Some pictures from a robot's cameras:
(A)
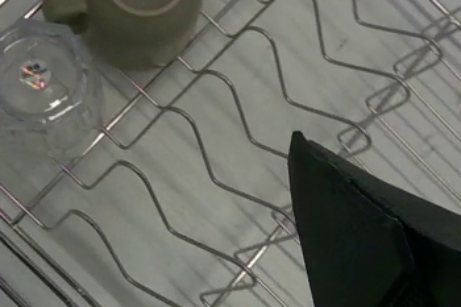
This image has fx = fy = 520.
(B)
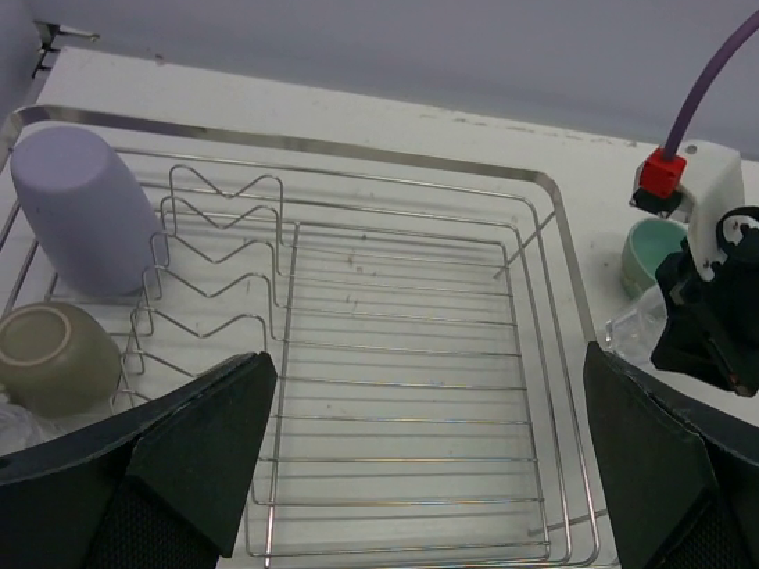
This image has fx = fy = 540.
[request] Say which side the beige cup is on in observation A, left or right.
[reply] left
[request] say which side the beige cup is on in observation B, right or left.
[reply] left
